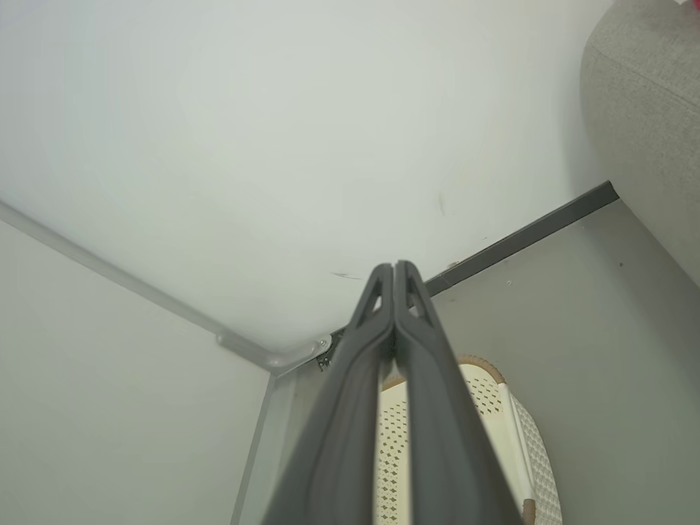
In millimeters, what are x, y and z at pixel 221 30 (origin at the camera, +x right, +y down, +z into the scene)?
(-162, -293, 458)

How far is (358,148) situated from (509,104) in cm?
22.4

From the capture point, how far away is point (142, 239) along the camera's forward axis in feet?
2.38

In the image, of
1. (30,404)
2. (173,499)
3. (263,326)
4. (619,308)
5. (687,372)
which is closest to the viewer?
(687,372)

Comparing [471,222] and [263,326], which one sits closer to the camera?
[471,222]

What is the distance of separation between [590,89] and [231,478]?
88.7 cm

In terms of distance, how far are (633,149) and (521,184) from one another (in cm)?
26.1

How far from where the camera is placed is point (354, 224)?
66.1cm

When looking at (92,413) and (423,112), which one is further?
(92,413)

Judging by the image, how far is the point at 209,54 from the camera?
481 mm

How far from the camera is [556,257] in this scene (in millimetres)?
606

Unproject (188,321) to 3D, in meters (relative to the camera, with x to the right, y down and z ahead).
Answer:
(-0.363, 0.134, 0.841)

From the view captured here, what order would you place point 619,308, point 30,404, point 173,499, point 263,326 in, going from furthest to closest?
point 263,326 → point 173,499 → point 30,404 → point 619,308

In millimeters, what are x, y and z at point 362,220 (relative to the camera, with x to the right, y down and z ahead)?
(24, -76, 652)

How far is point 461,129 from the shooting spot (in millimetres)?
519

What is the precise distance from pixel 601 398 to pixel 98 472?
2.532ft

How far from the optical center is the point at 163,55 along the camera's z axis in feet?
1.60

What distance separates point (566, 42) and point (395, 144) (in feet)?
0.83

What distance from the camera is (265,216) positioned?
26.14 inches

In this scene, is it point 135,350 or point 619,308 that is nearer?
point 619,308

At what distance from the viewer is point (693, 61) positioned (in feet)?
0.74

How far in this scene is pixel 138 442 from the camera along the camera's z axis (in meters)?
0.66

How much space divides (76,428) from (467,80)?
80.8 cm
